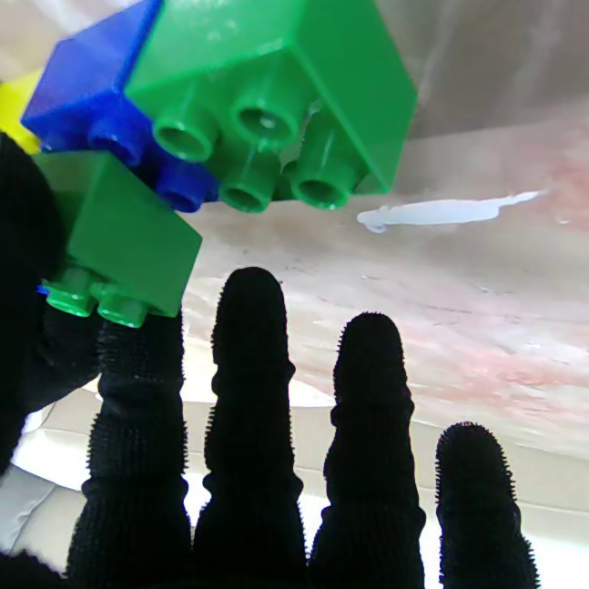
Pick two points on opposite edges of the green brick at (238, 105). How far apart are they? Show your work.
Actual size ≈ 4.4 cm
Endpoints: (137, 105), (414, 105)
Apparent size = 414 − 137 = 277 px
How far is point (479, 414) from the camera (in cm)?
34.5
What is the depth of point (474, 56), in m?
0.077
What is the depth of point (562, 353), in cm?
18.9
